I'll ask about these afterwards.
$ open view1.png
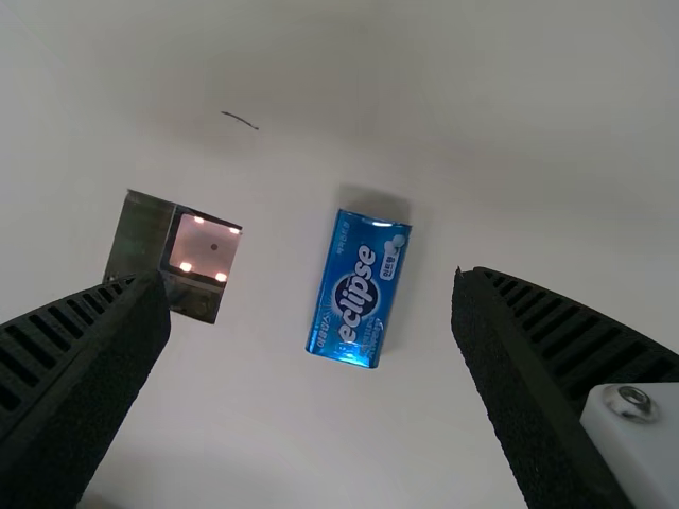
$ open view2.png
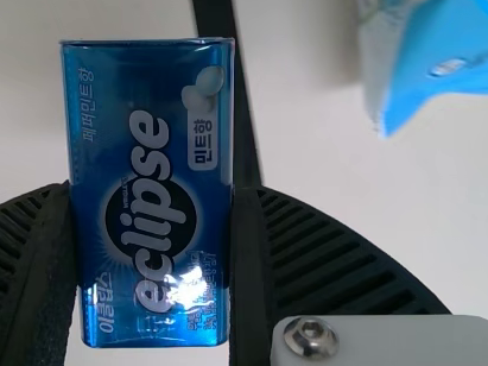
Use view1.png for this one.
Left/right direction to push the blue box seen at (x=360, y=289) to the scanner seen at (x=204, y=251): left.
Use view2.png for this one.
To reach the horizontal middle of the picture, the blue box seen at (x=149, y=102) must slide right.
